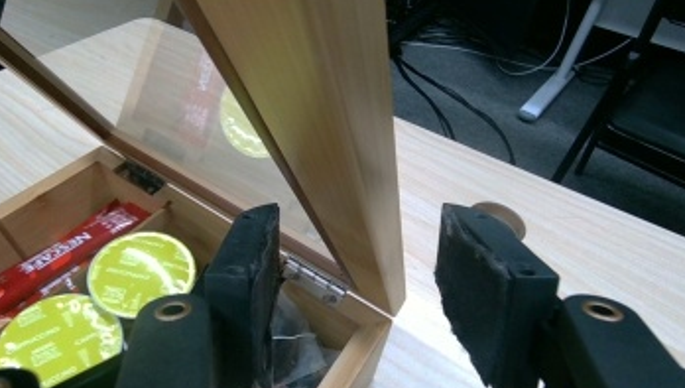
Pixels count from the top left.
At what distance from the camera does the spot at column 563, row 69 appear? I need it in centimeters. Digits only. 177.6
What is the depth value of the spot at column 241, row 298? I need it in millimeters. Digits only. 62
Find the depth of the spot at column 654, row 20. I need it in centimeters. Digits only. 80.4
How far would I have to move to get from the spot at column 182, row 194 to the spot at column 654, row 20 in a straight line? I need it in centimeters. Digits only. 91.1
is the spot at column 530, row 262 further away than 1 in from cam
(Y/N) Y
